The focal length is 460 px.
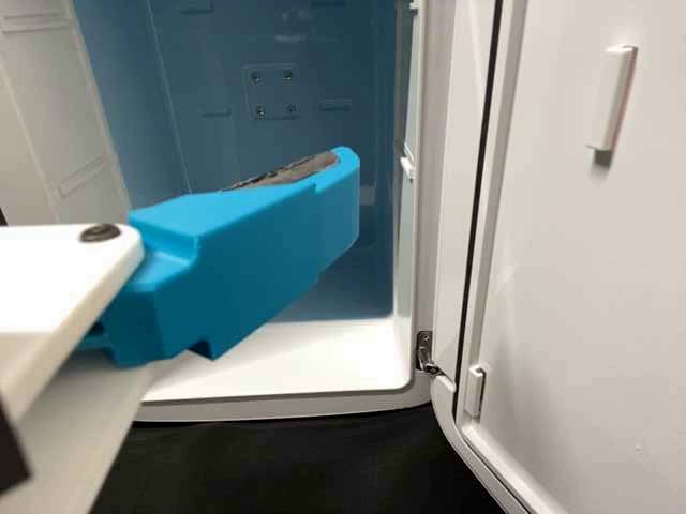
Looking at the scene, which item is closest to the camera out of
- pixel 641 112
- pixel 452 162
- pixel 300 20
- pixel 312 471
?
pixel 641 112

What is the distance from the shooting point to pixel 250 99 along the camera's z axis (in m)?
0.442

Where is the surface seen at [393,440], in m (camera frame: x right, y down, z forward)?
(0.039, 0.130, 0.334)

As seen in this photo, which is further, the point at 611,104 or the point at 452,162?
the point at 452,162

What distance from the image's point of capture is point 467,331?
10.69 inches

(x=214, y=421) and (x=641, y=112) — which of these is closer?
(x=641, y=112)

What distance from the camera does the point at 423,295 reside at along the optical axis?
30.4cm

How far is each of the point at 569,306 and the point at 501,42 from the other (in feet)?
0.389

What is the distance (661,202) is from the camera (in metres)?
0.161

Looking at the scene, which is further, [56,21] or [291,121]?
[291,121]

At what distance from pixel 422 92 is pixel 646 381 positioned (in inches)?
6.61

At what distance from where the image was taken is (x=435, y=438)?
1.090 feet

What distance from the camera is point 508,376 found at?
0.258m

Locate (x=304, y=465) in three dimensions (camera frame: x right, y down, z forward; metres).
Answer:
(-0.023, 0.143, 0.324)

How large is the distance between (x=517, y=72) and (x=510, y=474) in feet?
0.713

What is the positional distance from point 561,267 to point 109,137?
301mm

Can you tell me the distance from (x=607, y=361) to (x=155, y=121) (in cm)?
39.9

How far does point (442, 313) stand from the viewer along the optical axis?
29.4cm

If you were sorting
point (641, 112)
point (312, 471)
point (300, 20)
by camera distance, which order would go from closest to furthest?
point (641, 112), point (312, 471), point (300, 20)

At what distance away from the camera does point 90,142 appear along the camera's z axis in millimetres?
307

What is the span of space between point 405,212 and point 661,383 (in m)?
0.177

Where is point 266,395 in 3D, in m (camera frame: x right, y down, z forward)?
(-0.054, 0.102, 0.347)

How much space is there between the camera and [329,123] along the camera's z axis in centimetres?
45.4
